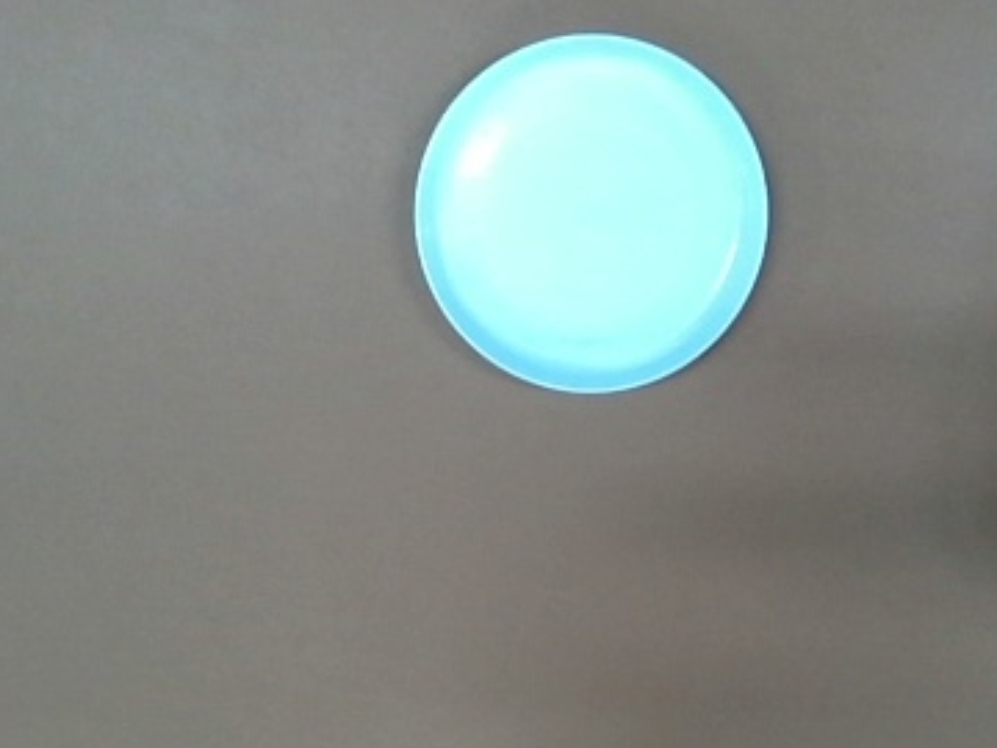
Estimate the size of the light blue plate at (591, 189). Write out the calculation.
True size ~ 18.5 cm
Edge pixels: (591, 37), (591, 392)
Apparent size = 392 - 37 = 355 px
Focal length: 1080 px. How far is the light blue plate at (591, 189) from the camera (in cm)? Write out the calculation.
Distance = focal length * true size / apparent size = 1080 * 18.5 / 355 = 56.3 cm
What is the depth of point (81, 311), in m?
0.589
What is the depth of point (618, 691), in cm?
63.8
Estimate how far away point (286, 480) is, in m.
0.610
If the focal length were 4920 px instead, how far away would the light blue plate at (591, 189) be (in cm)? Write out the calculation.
Distance = focal length * true size / apparent size = 4920 * 18.5 / 355 = 256.4 cm
